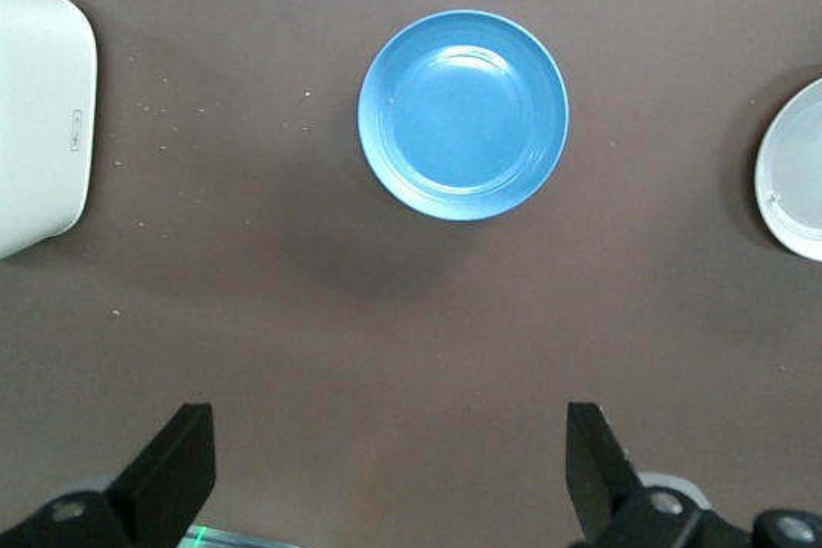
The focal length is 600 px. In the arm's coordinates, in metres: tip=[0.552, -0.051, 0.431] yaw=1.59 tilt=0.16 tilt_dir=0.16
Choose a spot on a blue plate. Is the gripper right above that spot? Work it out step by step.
Blue plate: pixel (461, 108)
Where the gripper would land: (409, 143)
Error right in the image ≈ 0.052 m
Error up in the image ≈ 0.032 m
Image right, in the arm's axes = (cos(yaw), sin(yaw)) = (cos(1.59), sin(1.59)) = (-0.019, 1.000)
Image up, in the arm's axes = (-sin(yaw), cos(yaw)) = (-1.000, -0.019)
Move = error right × image right + error up × image up = 0.052 × (-0.019, 1.000) + 0.032 × (-1.000, -0.019) = (-0.033, 0.051) m
Goal = tip + move = (0.552, -0.051) + (-0.033, 0.051) = (0.519, 0.000) m
Length of the move = √((-0.033)² + 0.051²) = 0.061 m
Lined up (within 0.02 m)? 0.061 ≥ 0.02, so no
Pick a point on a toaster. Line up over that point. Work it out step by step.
Toaster: pixel (13, 43)
Where the gripper would land: (409, 143)
Error right in the image ≈ -0.286 m
Error up in the image ≈ 0.104 m
Image right, in the arm's axes = (cos(yaw), sin(yaw)) = (cos(1.59), sin(1.59)) = (-0.019, 1.000)
Image up, in the arm's axes = (-sin(yaw), cos(yaw)) = (-1.000, -0.019)
Move = error right × image right + error up × image up = -0.286 × (-0.019, 1.000) + 0.104 × (-1.000, -0.019) = (-0.099, -0.288) m
Goal = tip + move = (0.552, -0.051) + (-0.099, -0.288) = (0.453, -0.339) m
Length of the move = √((-0.099)² + (-0.288)²) = 0.305 m
Already lined up (within 0.02 m)? 0.305 ≥ 0.02, so no
